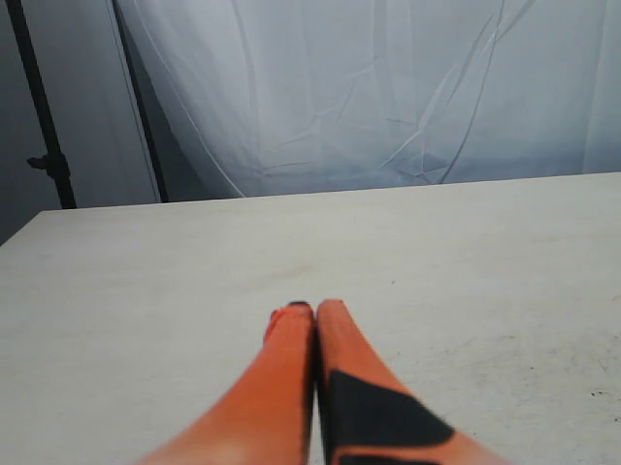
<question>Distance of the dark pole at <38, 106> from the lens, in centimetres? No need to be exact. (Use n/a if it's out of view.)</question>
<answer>74 cm</answer>
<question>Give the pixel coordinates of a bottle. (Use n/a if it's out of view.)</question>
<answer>n/a</answer>
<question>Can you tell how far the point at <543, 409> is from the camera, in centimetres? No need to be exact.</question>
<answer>35 cm</answer>
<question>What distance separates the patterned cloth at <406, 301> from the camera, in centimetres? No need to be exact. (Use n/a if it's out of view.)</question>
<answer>n/a</answer>
